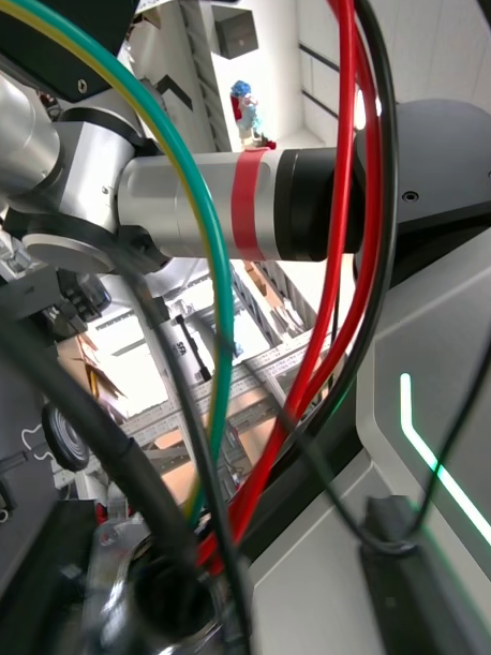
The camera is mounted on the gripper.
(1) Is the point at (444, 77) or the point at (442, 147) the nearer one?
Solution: point at (442, 147)
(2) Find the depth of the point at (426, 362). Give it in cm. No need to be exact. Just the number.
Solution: 17
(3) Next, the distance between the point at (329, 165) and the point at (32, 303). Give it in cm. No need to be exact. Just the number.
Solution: 272
